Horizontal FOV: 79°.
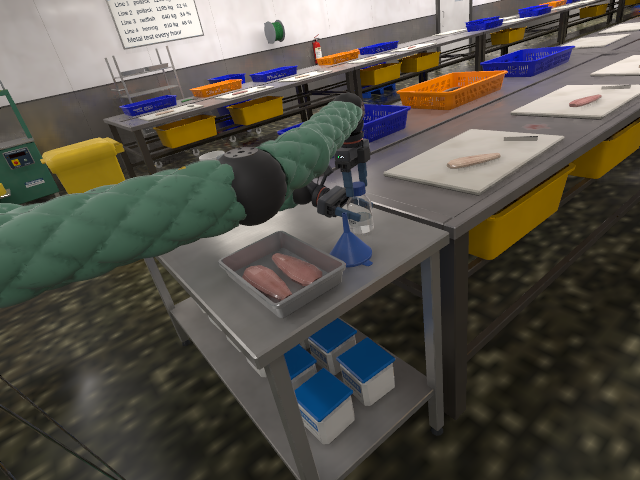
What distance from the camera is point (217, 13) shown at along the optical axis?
20.290 feet

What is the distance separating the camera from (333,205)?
44.68 inches

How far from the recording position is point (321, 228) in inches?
47.51

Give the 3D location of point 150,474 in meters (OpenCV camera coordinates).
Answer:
(-0.655, 0.907, 1.513)

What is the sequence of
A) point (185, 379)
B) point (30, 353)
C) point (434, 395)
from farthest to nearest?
point (30, 353)
point (185, 379)
point (434, 395)

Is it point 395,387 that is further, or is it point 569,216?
point 569,216

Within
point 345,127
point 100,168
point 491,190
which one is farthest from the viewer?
point 100,168

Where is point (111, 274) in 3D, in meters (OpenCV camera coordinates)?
(-1.608, 0.266, 3.019)

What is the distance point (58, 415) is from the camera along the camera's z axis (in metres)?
1.855

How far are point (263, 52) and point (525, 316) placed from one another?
253.21 inches

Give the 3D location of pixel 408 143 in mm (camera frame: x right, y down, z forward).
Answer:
(422, -460, 1865)

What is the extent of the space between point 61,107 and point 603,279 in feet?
20.686

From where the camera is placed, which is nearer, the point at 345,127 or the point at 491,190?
the point at 345,127

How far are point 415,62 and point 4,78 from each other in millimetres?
5520

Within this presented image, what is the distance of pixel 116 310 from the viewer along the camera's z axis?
2564 millimetres

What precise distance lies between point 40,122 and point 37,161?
0.792m

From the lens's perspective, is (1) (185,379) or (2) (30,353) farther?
(2) (30,353)

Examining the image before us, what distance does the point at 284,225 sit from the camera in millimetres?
1270

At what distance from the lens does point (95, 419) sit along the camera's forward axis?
1.796m

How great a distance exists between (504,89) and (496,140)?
3.684 feet

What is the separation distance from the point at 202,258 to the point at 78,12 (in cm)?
575.0

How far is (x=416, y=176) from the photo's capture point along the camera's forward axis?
4.589ft

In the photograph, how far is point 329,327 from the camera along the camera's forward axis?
148.5 centimetres
